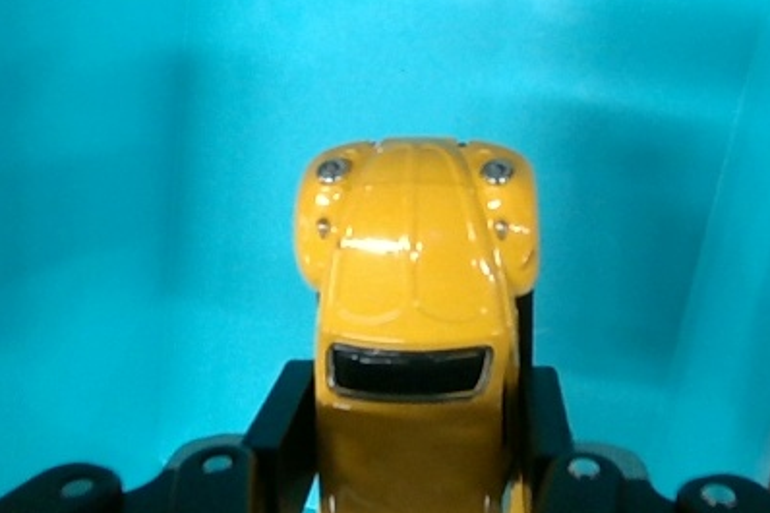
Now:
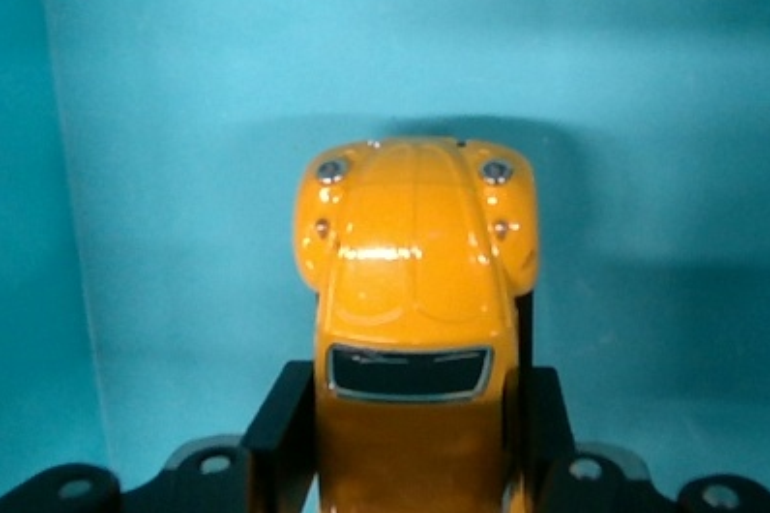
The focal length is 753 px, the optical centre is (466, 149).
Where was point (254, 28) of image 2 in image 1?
[323, 3]
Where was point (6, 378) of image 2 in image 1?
[127, 201]
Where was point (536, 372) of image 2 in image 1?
on the gripper
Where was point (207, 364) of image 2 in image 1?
[249, 222]
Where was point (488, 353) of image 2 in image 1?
moved
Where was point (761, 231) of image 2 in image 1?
[616, 173]
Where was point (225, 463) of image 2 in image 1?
on the gripper
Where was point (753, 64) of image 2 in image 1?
[622, 69]
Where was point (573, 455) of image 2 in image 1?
on the gripper
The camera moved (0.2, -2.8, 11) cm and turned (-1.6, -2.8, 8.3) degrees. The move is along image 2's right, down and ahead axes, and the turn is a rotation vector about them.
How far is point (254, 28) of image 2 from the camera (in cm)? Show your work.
Match in image 1: (323, 3)
Lens distortion: small
Without the rotation = (323, 3) rotated by (1.6, 2.8, -8.3) degrees = (339, 2)
Disparity in x = 339 - 254 = 85 px
Pixels from centre = 339 - 466 = -127 px
Depth = (focal length * move right - pixels from centre * move ahead) / disparity = (753 * 0.2 - (-127) * 11) / 85 = (150.6 - (-1397)) / 85 = 1547.6 / 85 = 18.2 cm
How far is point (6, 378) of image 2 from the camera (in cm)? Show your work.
Match in image 1: (127, 201)
Lens distortion: small
Without the rotation = (127, 201) rotated by (1.6, 2.8, -8.3) degrees = (180, 224)
Disparity in x = 180 - 6 = 174 px
Pixels from centre = 180 - 466 = -286 px
Depth = (focal length * move right - pixels from centre * move ahead) / disparity = (753 * 0.2 - (-286) * 11) / 174 = (150.6 - (-3146)) / 174 = 3296.6 / 174 = 18.9 cm
